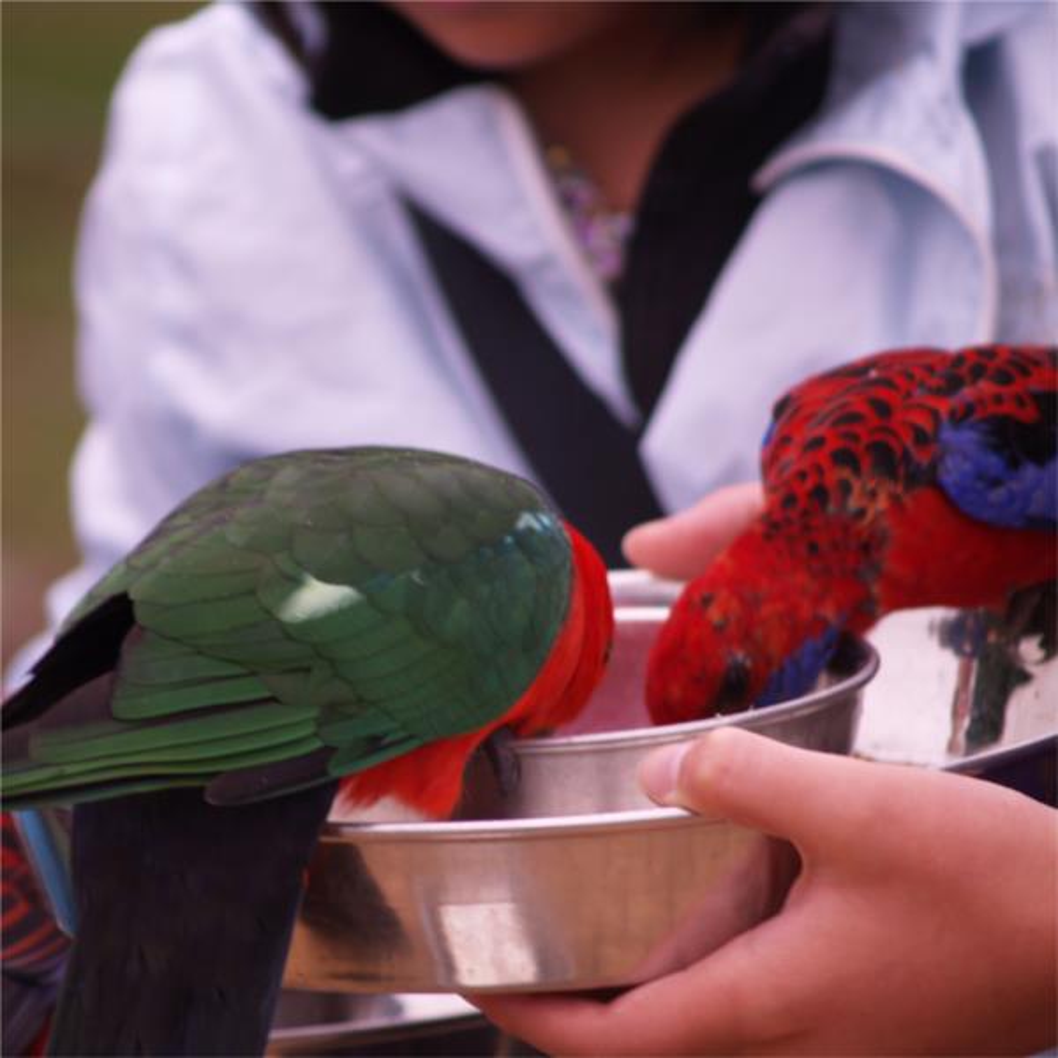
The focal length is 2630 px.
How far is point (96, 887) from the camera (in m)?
0.64
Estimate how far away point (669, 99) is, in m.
1.17
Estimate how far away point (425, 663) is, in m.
0.68
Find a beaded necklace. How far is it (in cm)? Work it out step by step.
Pixel: (589, 216)
Edges: (552, 145), (619, 277)
Span in the image = sqrt((619 - 552)**2 + (277 - 145)**2) = 148 px
Physical span ~ 6.5 cm
Depth = focal length * physical span / span in the image = 2630 * 6.5 / 148 = 115.5 cm
